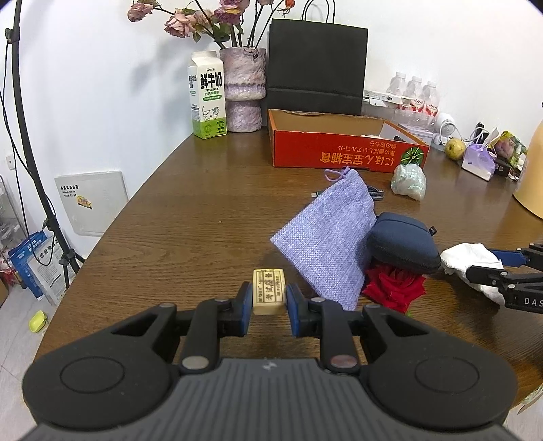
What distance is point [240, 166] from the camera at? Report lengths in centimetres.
46.5cm

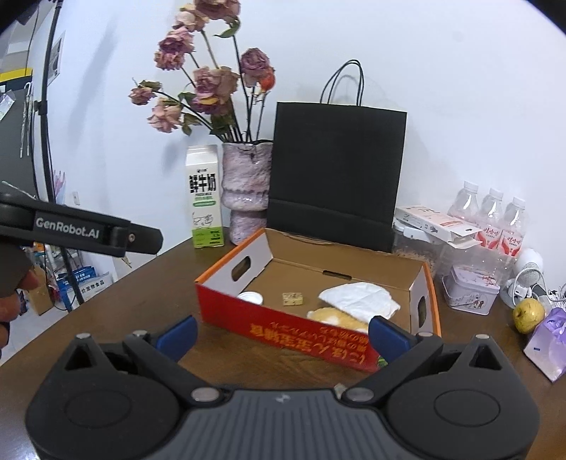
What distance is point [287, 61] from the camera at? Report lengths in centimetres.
48.6cm

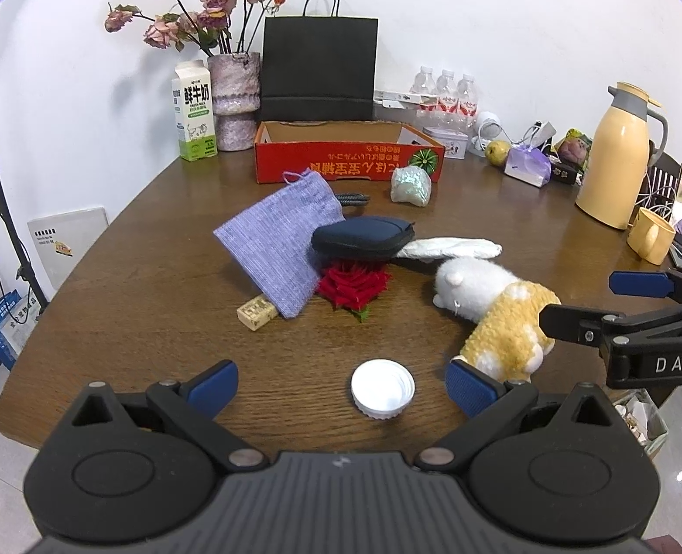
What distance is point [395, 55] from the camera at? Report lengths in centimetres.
69.0cm

